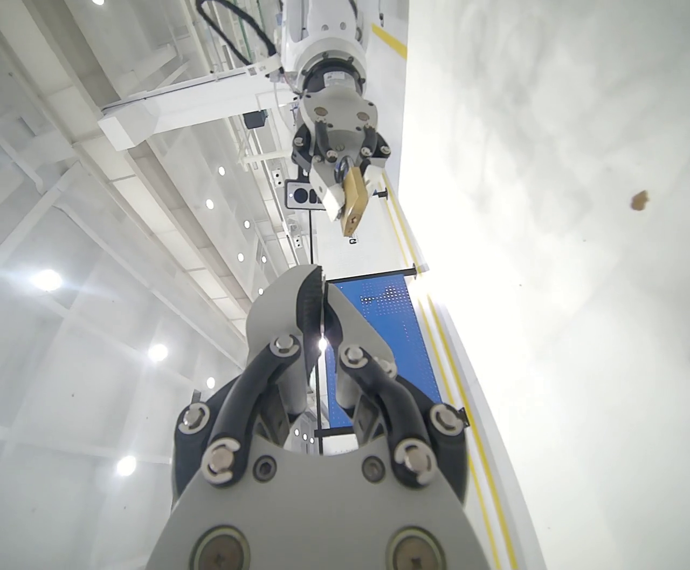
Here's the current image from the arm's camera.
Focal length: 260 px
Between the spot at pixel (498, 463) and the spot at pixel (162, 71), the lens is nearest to the spot at pixel (498, 463).
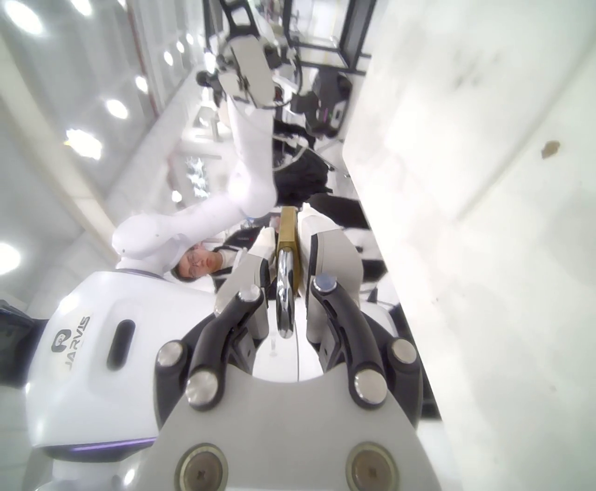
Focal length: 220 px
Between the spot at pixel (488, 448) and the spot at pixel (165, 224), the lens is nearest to the spot at pixel (488, 448).
